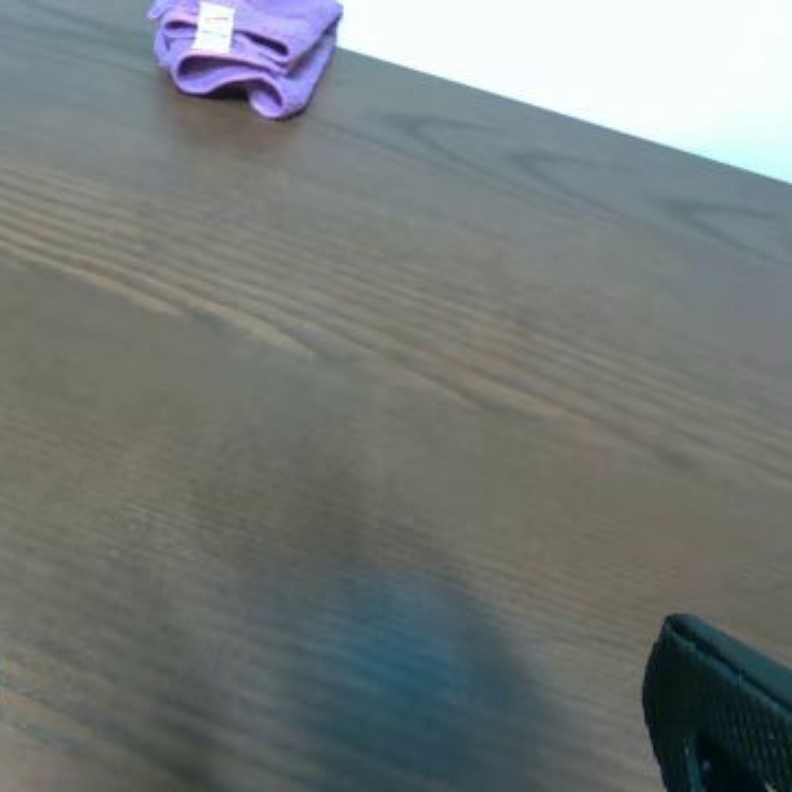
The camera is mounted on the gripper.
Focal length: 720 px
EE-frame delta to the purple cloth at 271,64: Left 2.5 cm / up 6.3 cm / forward 40.5 cm.
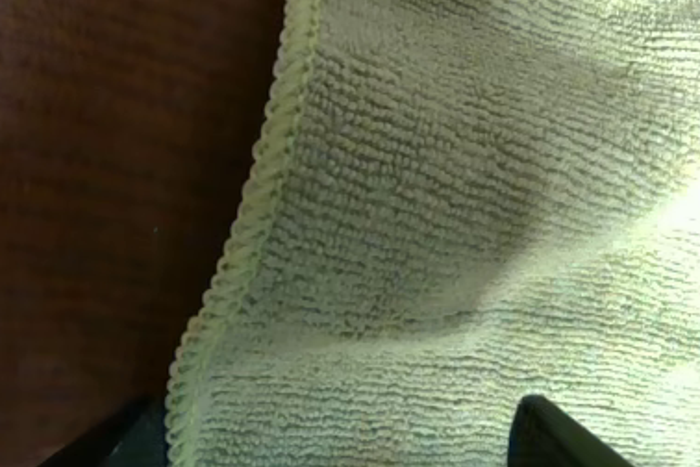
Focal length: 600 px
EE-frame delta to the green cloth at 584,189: Right 5.4 cm / up 2.0 cm / forward 4.8 cm.
